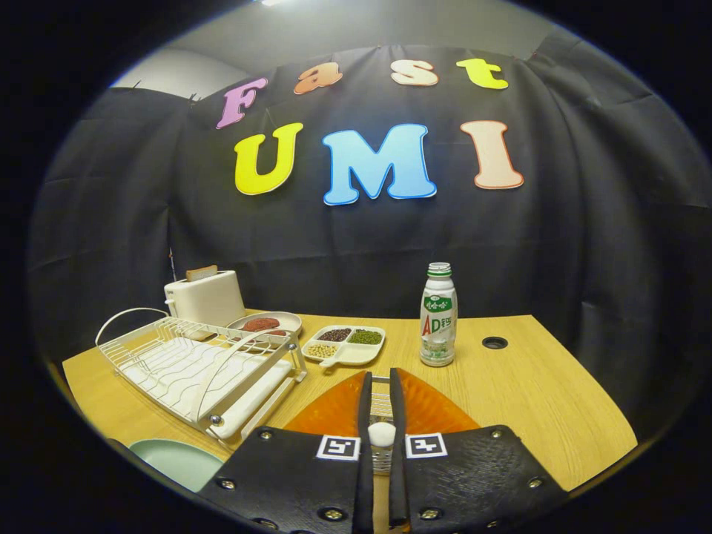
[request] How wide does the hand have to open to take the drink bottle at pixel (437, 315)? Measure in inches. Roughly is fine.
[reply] 2 in
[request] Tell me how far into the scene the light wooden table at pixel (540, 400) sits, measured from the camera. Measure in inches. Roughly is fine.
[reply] Approximately 10 in.
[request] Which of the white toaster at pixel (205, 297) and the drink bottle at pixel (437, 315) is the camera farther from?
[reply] It would be the white toaster.
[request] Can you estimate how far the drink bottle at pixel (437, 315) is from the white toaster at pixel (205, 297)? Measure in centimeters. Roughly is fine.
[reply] That's roughly 53 cm.
